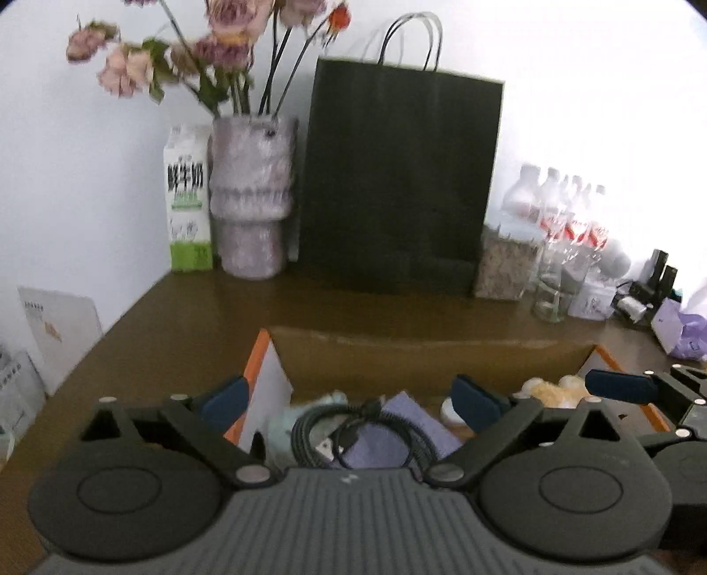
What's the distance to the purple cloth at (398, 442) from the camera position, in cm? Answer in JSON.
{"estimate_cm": 19.1}
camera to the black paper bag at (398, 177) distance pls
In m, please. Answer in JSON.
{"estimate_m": 0.416}
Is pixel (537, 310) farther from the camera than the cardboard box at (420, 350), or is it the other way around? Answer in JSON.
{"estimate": "pixel (537, 310)"}
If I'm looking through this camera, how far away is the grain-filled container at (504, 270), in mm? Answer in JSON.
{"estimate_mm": 473}
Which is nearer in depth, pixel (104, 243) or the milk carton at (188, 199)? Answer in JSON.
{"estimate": "milk carton at (188, 199)"}
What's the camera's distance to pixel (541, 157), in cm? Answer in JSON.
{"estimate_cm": 48.5}
